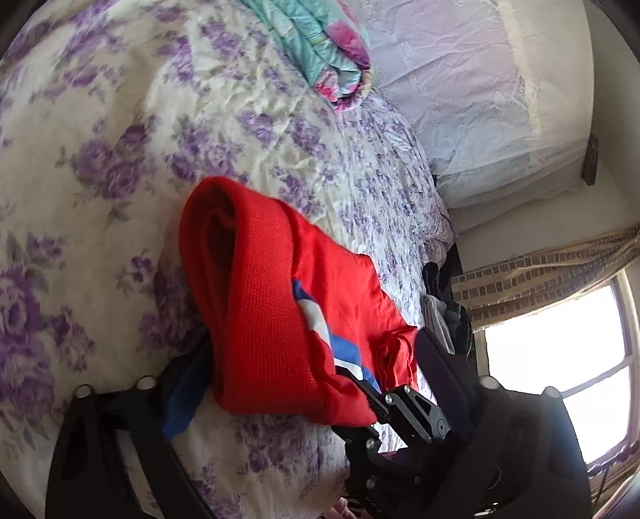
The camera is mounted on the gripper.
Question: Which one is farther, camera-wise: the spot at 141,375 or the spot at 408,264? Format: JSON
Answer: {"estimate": "spot at 408,264"}

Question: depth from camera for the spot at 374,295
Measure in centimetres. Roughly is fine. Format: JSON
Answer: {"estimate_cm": 34}

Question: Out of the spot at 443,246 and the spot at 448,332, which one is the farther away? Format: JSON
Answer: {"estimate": "spot at 443,246"}

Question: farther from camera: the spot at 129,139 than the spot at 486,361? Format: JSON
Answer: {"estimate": false}

